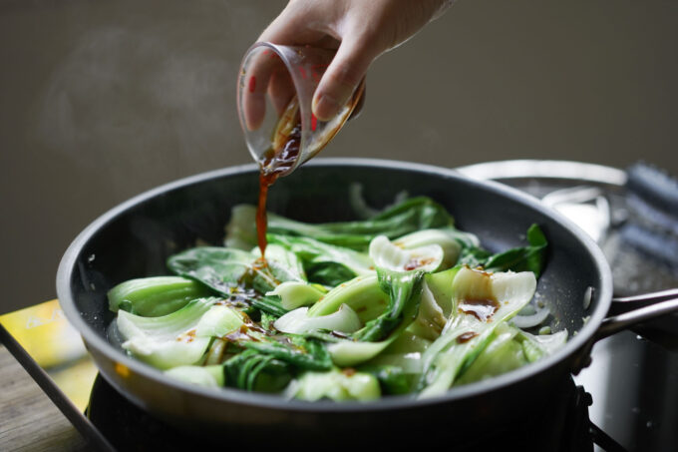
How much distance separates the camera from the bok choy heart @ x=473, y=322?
The camera is 0.542 meters from the bok choy heart @ x=473, y=322.
